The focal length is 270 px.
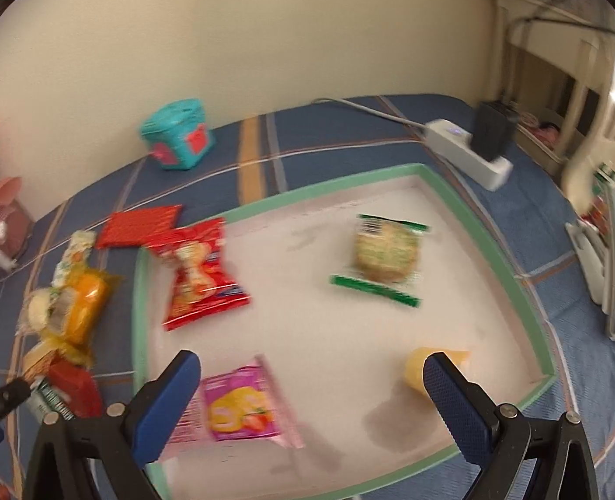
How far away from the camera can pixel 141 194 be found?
328mm

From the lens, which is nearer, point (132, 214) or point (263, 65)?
point (132, 214)

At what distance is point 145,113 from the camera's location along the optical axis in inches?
13.90

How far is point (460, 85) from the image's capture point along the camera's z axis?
1.352 ft

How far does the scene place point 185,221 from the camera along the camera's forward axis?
10.78 inches

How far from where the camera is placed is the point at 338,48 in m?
0.349

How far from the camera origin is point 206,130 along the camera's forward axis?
1.142ft

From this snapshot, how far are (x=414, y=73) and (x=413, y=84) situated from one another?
0.023 meters

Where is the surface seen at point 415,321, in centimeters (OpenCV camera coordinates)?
(8.1, 5.2, 18.3)

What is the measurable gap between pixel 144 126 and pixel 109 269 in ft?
0.648

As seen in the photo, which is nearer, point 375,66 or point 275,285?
point 275,285

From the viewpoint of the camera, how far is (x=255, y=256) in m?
0.235

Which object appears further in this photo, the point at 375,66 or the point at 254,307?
the point at 375,66

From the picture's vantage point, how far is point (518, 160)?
0.294 metres

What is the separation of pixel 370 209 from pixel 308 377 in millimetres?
163

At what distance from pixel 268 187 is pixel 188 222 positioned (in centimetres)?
9.4

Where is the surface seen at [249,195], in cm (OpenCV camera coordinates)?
(-6.3, -6.0, 28.4)

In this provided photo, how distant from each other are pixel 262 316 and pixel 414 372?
4.64 inches

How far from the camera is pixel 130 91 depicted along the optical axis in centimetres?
31.3

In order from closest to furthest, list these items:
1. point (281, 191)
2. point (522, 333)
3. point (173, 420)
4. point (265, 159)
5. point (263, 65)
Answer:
point (173, 420)
point (522, 333)
point (281, 191)
point (265, 159)
point (263, 65)

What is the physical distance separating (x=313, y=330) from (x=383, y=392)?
6.7 centimetres

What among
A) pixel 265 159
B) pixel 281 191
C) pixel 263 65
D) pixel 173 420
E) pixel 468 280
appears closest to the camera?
pixel 173 420

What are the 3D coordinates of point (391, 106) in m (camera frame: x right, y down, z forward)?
(0.140, -0.245, 0.392)
